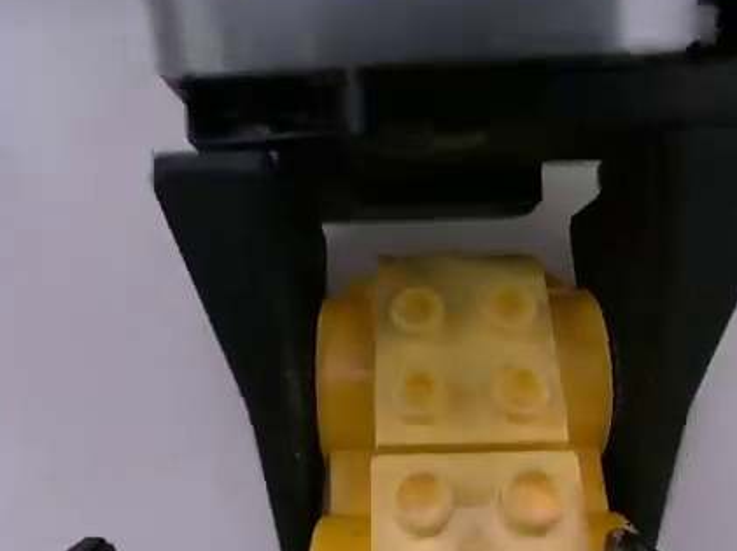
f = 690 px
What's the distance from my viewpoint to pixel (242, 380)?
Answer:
11.4 cm
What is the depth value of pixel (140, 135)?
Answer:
21.2 cm
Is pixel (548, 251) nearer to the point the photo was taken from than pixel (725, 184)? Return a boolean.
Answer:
false
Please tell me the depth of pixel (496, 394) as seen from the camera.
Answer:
11.1 cm
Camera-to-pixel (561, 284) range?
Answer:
12.9 cm
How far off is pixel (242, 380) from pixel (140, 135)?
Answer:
12.5 cm
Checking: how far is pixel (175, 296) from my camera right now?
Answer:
17.7 cm
